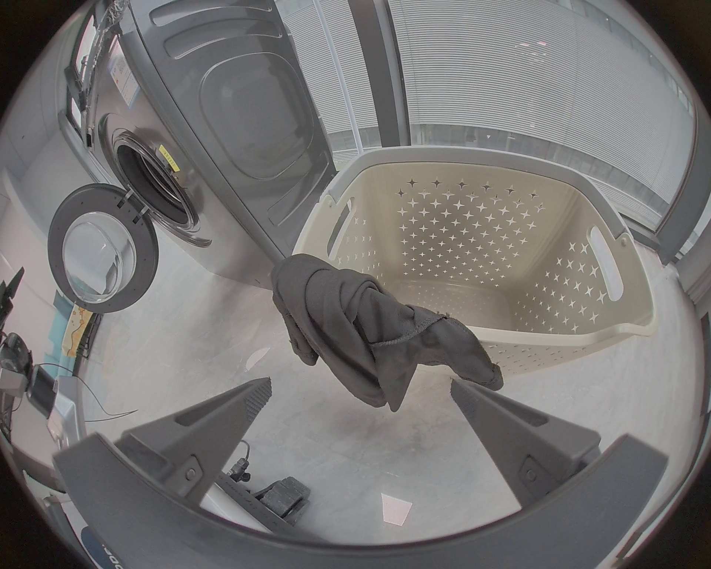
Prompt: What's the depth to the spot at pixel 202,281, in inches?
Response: 31.1 inches

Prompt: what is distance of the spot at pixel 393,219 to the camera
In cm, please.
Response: 36.3 centimetres

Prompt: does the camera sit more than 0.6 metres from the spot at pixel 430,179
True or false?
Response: false

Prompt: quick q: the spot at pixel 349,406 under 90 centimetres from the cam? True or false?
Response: true

